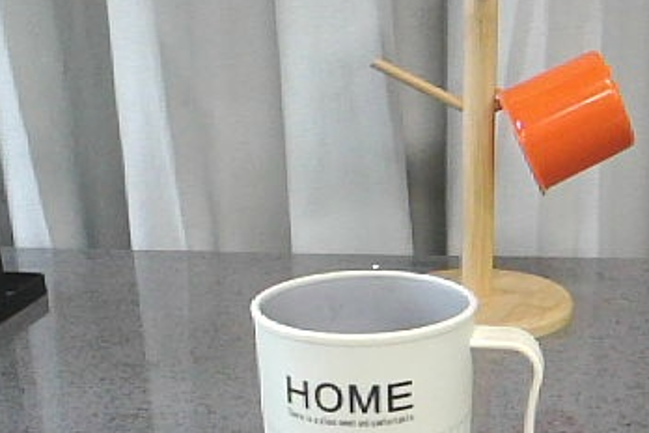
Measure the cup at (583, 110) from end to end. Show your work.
Real span ≈ 6.8 cm
Opposite edges: (519, 142), (620, 93)
Apparent span = sqrt((620 - 519)^2 + (142 - 93)^2) = 112 px
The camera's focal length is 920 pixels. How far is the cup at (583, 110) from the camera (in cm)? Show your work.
Depth = focal length * real span / apparent span = 920 * 6.8 / 112 = 55.9 cm
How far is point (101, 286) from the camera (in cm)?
67.9
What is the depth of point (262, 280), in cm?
68.9
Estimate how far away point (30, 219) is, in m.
0.787
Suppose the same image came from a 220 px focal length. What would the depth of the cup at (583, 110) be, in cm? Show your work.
Depth = focal length * real span / apparent span = 220 * 6.8 / 112 = 13.4 cm
